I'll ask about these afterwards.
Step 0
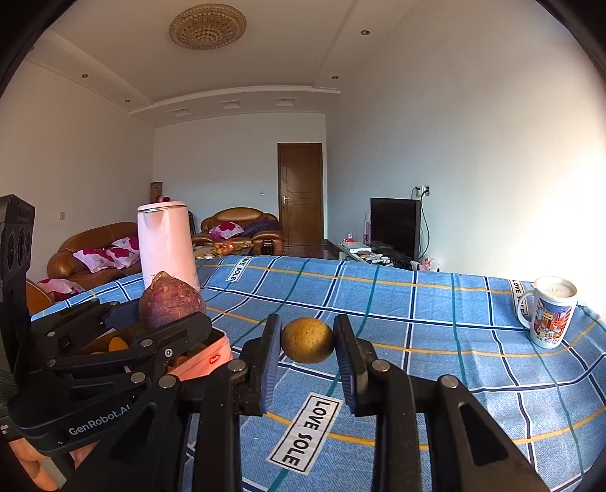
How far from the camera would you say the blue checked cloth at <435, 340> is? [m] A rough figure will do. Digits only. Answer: 0.3
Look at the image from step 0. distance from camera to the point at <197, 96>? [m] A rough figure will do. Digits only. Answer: 2.8
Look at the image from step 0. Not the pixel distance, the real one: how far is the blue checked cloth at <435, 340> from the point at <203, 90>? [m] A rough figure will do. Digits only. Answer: 4.2
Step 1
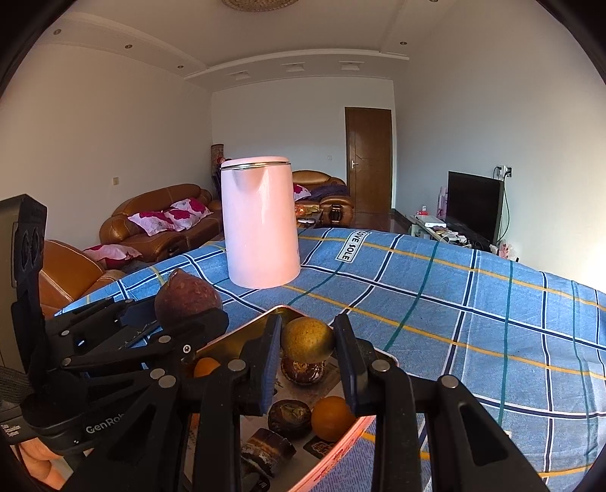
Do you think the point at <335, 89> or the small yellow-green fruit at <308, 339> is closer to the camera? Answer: small yellow-green fruit at <308, 339>
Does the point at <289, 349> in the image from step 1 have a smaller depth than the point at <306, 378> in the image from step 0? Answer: yes
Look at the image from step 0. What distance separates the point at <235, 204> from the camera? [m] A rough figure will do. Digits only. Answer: 4.1
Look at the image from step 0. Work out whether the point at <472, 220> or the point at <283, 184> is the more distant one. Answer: point at <283, 184>
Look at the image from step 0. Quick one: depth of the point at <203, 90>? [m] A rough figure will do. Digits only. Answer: 2.7
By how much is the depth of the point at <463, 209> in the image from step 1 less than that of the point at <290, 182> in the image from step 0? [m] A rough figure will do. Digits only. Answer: 2.8
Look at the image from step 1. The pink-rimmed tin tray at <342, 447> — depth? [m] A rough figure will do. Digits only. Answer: 0.1
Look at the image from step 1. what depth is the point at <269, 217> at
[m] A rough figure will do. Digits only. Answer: 0.4
